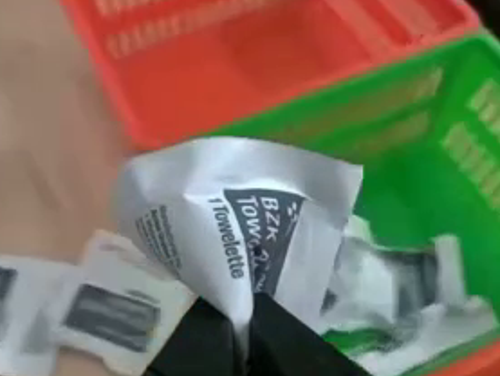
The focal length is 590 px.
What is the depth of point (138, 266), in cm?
25.2
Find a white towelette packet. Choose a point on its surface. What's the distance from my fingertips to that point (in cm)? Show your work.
Where the fingertips would meet: at (242, 316), depth ≈ 10.9 cm
White towelette packet: at (233, 205), depth ≈ 11.0 cm
Ahead = object depth - fingertip depth = 11.0 - 10.9 = 0.1 cm
Right of the fingertips ≈ -0.2 cm
Down from the fingertips ≈ -2.1 cm
Distance = √(ahead² + right² + down²) = √(0.1² + (-0.2)² + (-2.1)²) = 2.1 cm
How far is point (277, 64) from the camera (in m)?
0.305
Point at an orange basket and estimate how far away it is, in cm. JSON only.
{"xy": [266, 6], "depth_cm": 31.4}
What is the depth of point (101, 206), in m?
0.270
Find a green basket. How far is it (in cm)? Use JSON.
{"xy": [490, 170], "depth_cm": 24.7}
